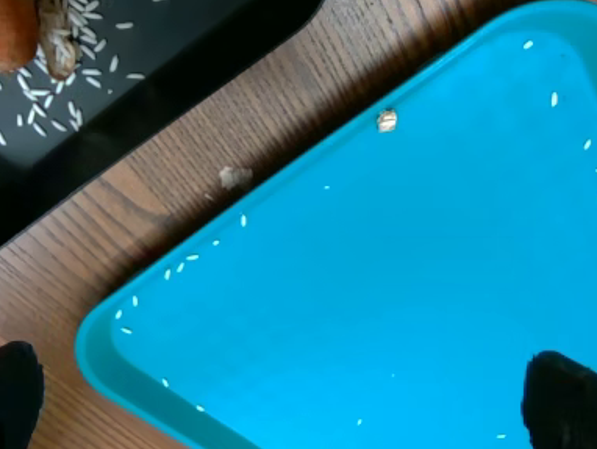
Input: to reach the teal tray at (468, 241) do the jaws go right? Answer yes or no.
Output: Yes.
Input: Robot self-check: advance 10 in in gripper direction; still short of the teal tray? Answer yes or no.
Output: No.
